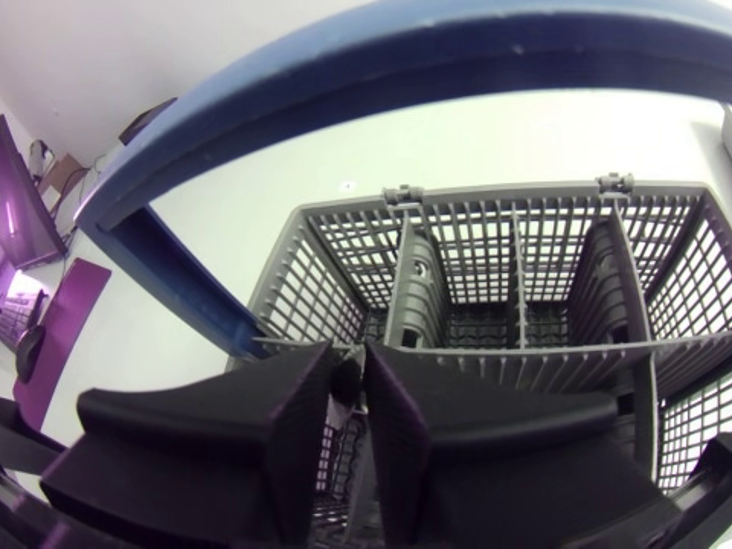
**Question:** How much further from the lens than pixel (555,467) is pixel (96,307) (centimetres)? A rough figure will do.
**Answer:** 38

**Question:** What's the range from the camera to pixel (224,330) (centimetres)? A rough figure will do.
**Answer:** 13

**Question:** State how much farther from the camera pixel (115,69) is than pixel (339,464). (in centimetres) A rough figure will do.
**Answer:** 56

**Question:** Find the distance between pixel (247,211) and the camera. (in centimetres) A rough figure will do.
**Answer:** 40

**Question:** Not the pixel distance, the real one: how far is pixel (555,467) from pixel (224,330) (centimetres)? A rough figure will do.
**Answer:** 12

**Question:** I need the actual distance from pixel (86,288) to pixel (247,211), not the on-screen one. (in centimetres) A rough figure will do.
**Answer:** 37

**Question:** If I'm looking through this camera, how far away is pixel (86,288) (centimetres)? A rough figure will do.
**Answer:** 46

